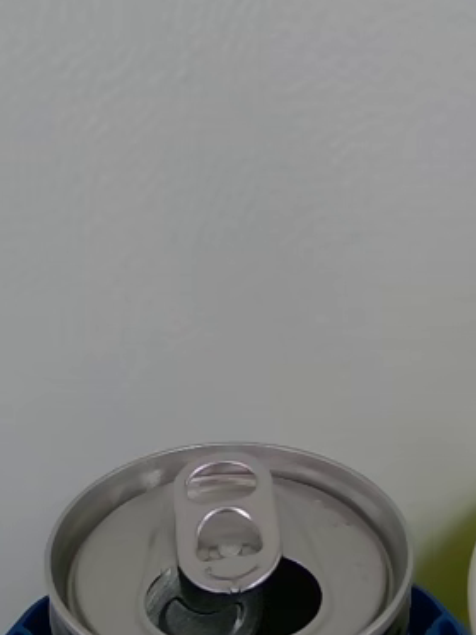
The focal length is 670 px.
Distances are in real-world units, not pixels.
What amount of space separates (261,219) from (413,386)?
0.300 feet

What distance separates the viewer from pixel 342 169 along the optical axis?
20.1 cm

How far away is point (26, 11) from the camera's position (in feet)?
0.51

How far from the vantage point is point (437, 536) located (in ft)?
0.93

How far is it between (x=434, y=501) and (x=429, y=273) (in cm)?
10.3

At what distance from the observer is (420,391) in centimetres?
24.5

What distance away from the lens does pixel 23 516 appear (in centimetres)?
19.3

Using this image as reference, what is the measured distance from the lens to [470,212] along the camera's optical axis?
22.6 centimetres

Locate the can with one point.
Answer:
[231,620]

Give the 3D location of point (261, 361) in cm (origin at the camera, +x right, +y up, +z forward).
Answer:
(0.7, -1.4, 21.0)

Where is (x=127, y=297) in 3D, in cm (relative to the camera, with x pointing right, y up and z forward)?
(-3.0, 0.5, 18.4)

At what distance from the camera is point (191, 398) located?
0.666ft

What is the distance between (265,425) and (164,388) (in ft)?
0.13

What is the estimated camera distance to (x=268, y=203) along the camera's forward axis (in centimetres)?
19.4

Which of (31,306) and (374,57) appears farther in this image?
(374,57)

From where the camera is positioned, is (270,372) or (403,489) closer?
(270,372)

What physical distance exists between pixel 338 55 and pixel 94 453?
132 millimetres

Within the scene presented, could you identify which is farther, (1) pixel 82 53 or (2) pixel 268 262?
(2) pixel 268 262
